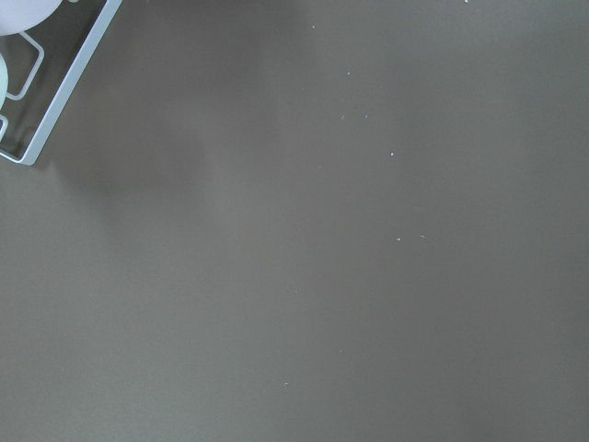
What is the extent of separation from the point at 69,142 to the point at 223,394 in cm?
22.9

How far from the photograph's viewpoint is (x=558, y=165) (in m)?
0.324

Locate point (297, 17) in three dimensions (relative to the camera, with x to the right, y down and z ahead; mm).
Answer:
(2, -159, 330)

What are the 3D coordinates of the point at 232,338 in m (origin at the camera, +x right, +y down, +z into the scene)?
(-0.048, 0.089, 0.329)

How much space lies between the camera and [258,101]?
330mm

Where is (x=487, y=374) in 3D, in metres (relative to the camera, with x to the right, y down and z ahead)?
(0.147, 0.115, 0.325)

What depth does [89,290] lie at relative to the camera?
13.04 inches

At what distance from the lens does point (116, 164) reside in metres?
0.331

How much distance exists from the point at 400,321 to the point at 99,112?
283 mm

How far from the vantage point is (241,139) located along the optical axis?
330 millimetres

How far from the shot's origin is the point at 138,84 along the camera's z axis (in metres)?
0.331

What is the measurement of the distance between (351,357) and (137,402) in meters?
0.169

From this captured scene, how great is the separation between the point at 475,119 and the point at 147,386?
325 millimetres

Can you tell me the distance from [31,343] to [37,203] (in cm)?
10.9

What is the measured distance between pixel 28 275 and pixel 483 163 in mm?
361

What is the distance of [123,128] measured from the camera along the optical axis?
331mm

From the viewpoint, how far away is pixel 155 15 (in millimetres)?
331

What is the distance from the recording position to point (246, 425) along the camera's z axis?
329mm
